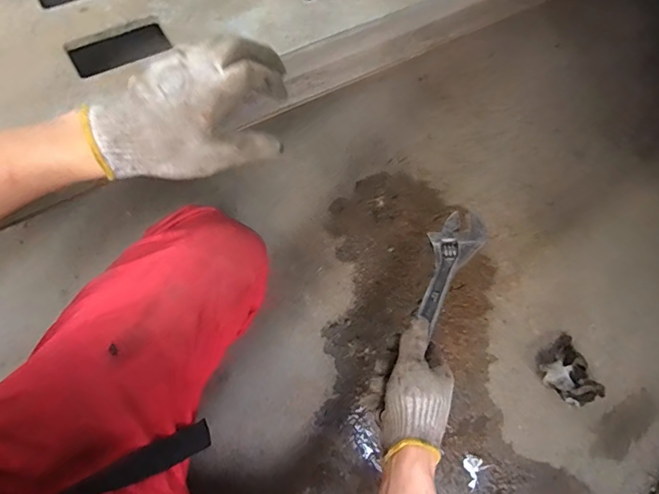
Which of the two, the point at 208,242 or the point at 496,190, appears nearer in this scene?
the point at 208,242

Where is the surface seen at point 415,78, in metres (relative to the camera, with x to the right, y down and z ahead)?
(0.190, -0.374, 1.021)

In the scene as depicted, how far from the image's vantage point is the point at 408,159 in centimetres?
96.3

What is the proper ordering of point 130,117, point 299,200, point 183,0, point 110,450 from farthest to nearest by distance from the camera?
point 299,200, point 183,0, point 110,450, point 130,117

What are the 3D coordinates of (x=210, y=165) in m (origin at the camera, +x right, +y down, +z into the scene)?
(-0.103, -0.070, 0.399)

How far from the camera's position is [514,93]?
40.43 inches

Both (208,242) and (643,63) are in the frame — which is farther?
(643,63)

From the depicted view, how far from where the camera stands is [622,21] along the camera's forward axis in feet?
3.408

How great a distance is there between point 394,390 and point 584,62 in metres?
0.926

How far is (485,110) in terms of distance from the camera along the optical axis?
1.016 metres

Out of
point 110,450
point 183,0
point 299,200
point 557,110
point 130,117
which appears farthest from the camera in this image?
point 557,110

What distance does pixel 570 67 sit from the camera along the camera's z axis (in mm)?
1027

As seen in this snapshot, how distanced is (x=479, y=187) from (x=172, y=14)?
65.5 centimetres

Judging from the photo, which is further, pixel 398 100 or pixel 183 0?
pixel 398 100

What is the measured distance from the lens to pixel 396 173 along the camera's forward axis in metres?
0.950

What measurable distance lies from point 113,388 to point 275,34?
445 millimetres

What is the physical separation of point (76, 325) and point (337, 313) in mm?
452

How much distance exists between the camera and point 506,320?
2.835 ft

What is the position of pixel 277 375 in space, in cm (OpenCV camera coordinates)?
(-9.2, 22.7, 81.3)

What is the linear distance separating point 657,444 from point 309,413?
0.623m

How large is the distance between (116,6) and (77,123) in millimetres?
243

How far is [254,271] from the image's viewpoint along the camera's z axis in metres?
0.597

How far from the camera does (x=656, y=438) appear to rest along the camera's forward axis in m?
0.826
